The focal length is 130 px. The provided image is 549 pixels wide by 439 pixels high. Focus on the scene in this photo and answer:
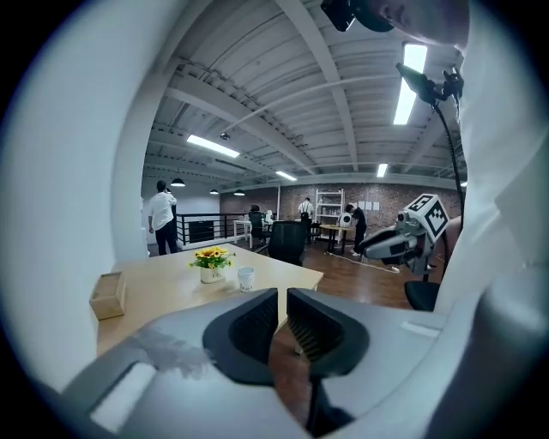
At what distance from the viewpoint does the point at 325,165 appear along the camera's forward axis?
3860 millimetres

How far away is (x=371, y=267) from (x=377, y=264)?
270mm

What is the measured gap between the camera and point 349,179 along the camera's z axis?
4.075 meters

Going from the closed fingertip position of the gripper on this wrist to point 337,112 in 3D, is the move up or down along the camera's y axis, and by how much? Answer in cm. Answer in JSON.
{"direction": "up", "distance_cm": 195.1}

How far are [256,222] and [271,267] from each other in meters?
2.599

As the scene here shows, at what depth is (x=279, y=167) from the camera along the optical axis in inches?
180.24

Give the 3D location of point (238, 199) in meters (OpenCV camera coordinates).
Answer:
(-1.786, -1.048, 5.666)

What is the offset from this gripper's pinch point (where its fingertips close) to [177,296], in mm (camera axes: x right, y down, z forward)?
(-419, 249, 300)

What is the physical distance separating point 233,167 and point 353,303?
5.046 metres

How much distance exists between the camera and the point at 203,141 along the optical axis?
1.941 meters

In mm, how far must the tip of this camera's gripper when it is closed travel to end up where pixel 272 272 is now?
673

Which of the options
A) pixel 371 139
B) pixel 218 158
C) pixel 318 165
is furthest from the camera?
pixel 318 165

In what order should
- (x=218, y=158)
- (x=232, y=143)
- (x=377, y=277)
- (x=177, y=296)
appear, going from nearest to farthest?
(x=177, y=296) → (x=377, y=277) → (x=232, y=143) → (x=218, y=158)

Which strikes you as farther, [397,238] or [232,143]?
[232,143]

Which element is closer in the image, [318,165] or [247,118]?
[247,118]

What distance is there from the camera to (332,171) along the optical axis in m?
4.385

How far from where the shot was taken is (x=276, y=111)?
1.933 metres

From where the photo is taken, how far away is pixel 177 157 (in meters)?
3.614

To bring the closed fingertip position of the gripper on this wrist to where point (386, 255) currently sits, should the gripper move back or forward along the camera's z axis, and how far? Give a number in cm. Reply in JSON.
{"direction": "forward", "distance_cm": 8.0}

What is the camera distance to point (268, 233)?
3190 millimetres

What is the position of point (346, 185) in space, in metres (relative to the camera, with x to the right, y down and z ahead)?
(2.466, -1.315, 4.204)

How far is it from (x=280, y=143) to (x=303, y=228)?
2.139 metres

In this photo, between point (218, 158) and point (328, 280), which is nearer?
point (328, 280)

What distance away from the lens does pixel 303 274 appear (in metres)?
0.715

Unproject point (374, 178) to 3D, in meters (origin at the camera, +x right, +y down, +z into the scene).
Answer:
(3.243, -1.471, 3.639)

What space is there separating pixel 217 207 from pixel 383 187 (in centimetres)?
651.2

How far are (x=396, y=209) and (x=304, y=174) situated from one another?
11.423 feet
